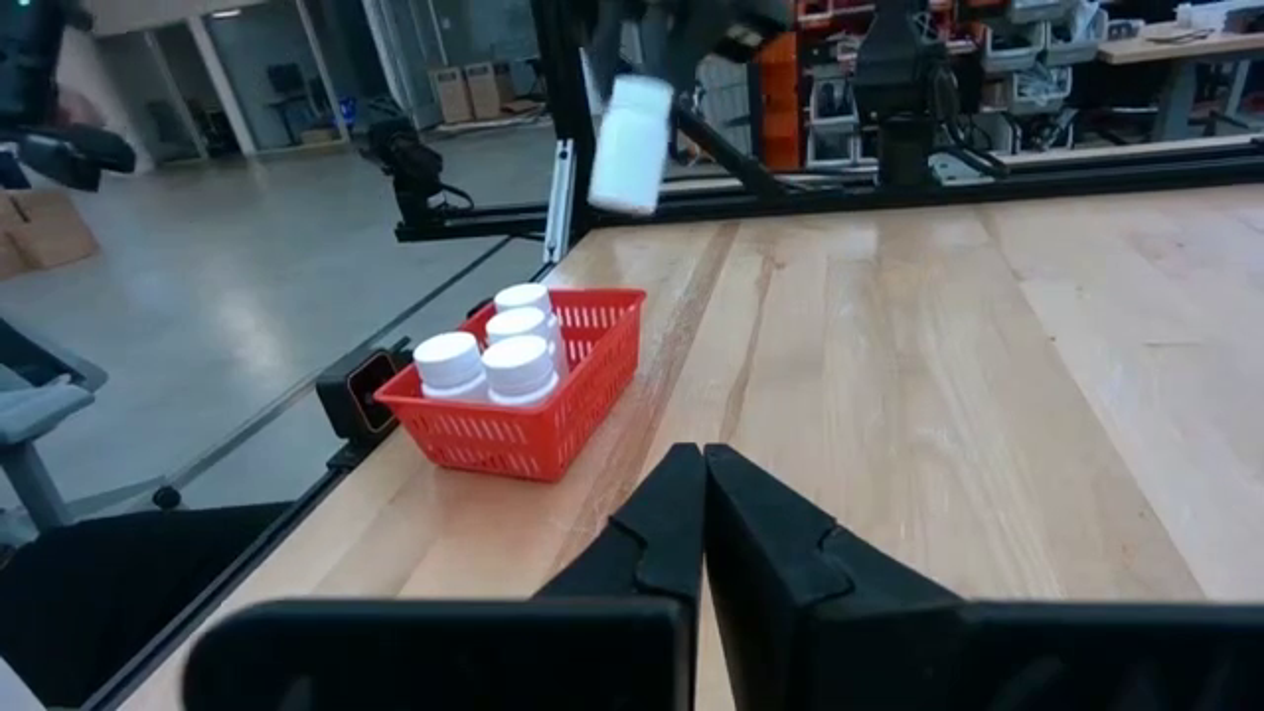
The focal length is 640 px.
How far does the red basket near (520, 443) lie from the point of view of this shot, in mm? 341
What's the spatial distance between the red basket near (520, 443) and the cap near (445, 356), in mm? 63
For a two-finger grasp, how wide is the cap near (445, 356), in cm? 3.4
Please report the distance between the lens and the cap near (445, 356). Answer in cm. 34.7
